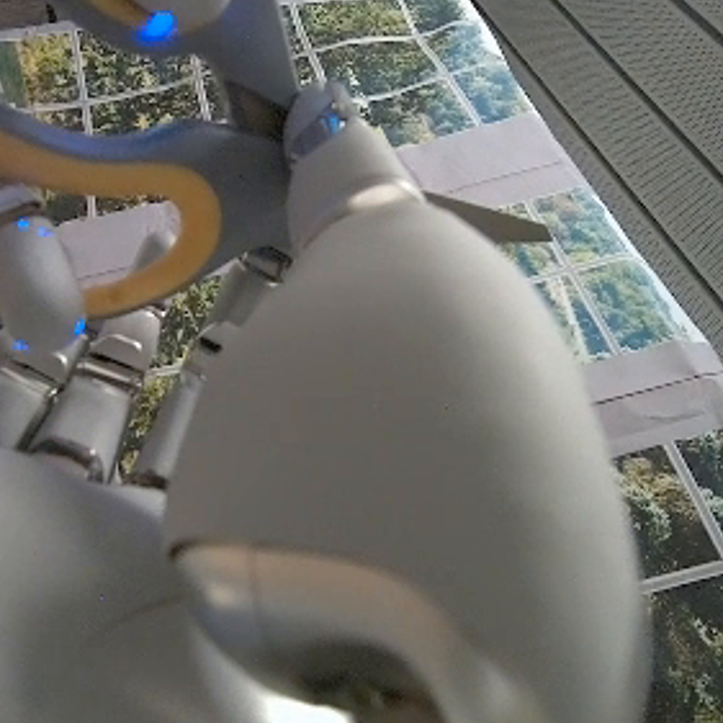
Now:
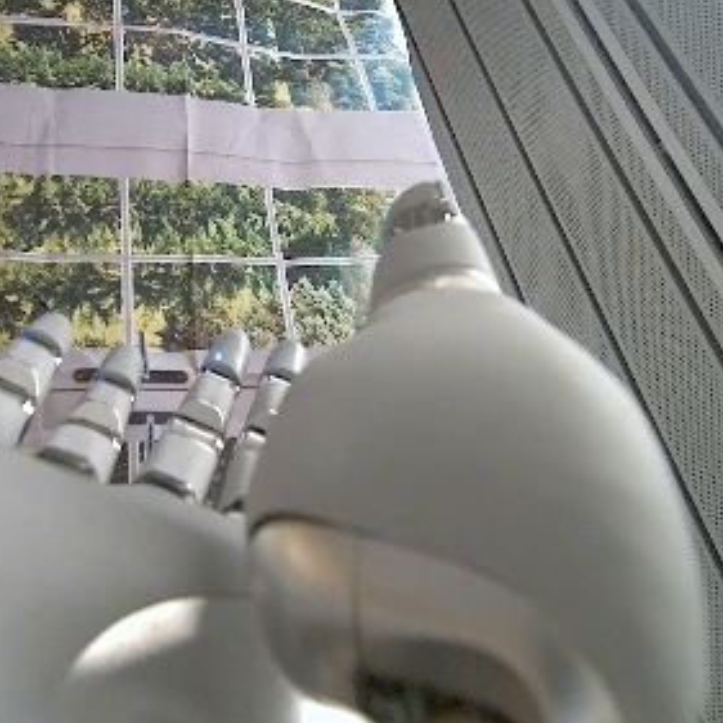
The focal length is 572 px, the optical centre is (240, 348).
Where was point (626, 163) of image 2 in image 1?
out of view
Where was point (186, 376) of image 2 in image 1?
hidden
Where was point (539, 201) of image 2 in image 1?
[685, 153]
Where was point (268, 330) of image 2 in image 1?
hidden
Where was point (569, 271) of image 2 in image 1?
out of view
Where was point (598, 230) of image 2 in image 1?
out of view
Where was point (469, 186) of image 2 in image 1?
[594, 156]
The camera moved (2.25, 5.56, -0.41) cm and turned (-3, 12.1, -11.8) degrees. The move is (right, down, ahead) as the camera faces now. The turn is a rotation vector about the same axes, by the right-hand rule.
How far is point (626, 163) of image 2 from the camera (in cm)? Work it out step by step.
Match in image 1: out of view, so can't triangulate
Depth ~ 135.9 cm
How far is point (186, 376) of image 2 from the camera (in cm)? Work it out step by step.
Match in image 1: hidden, so can't triangulate
Depth ~ 66.3 cm
